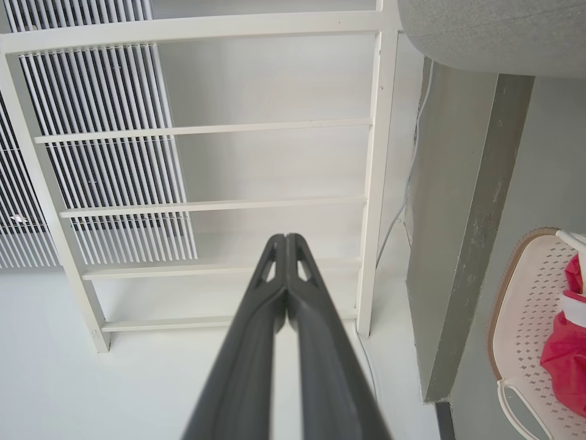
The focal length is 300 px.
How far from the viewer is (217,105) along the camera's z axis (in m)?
0.908

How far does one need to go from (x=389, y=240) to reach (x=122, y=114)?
91.8 centimetres

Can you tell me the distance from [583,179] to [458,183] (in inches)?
9.44

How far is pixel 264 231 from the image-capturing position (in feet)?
3.496

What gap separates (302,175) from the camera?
1017 mm

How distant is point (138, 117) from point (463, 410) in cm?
118.0

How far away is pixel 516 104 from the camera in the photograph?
570 mm

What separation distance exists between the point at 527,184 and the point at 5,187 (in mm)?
1435

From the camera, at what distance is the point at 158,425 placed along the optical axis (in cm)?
87.9

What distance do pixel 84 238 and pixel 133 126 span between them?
1.288ft

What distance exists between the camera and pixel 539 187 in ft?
1.846

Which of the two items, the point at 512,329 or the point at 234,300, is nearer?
the point at 512,329

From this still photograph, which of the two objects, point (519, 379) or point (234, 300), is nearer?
point (519, 379)

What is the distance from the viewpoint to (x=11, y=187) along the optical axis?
2.975 ft

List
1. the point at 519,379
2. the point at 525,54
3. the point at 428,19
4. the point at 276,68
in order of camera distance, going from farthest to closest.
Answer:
the point at 276,68, the point at 519,379, the point at 428,19, the point at 525,54

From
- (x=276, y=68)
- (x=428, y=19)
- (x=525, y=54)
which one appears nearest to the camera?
(x=525, y=54)

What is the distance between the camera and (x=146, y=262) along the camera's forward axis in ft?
3.052

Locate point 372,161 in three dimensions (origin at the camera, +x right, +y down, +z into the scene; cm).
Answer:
(19.7, -14.5, 74.1)

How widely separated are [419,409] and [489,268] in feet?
1.653

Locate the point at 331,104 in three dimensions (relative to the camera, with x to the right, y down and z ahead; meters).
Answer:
(0.121, -0.362, 0.933)

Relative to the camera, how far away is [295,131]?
3.141 ft

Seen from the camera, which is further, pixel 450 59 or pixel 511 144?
pixel 511 144

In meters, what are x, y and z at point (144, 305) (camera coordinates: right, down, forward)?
(-0.493, 0.285, 0.972)
